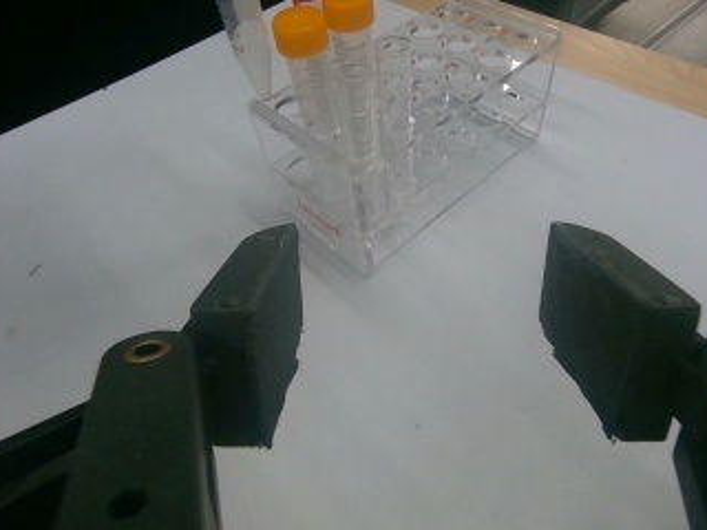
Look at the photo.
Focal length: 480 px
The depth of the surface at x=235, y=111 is 365 millimeters.
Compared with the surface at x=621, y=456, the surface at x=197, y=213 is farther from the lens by 114 millimeters.
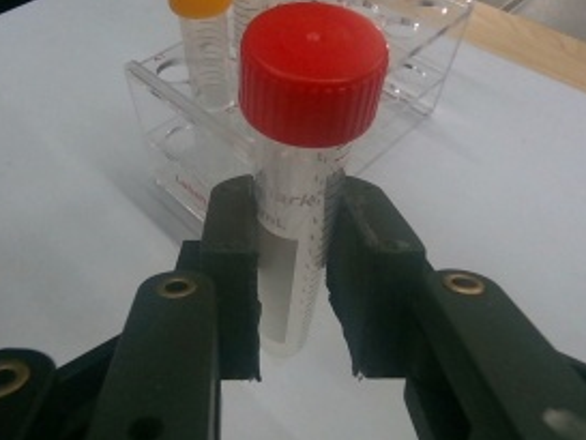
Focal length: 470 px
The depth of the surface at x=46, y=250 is 219 millimeters.
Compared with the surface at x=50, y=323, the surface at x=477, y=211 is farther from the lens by 54 millimeters.
